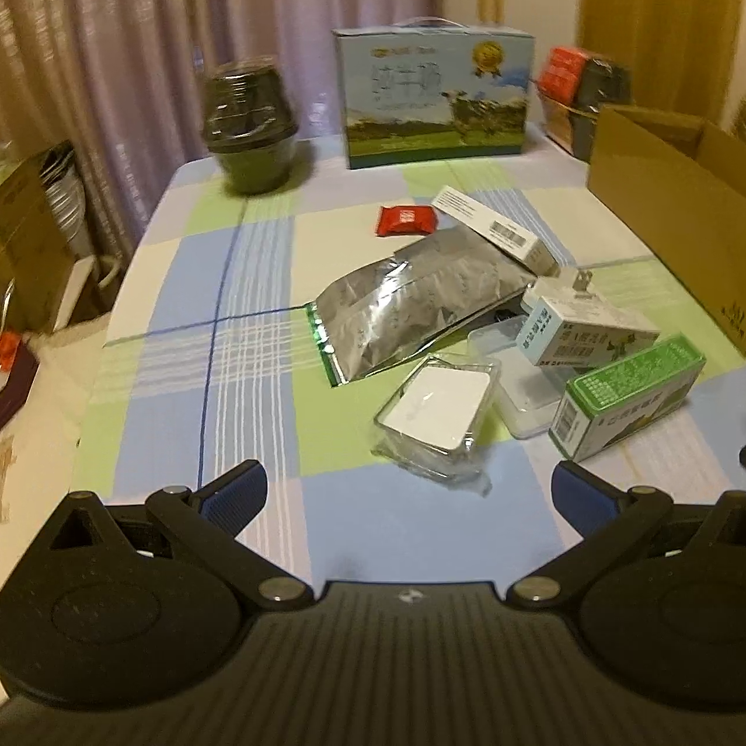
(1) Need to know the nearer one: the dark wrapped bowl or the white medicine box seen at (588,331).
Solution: the white medicine box
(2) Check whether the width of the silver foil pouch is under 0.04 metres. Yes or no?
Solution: no
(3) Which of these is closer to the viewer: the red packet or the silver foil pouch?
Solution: the silver foil pouch
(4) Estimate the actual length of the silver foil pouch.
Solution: 0.170 metres
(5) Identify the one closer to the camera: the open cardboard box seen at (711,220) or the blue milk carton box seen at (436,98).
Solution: the open cardboard box
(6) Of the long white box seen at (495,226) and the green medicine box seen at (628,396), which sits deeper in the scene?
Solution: the long white box
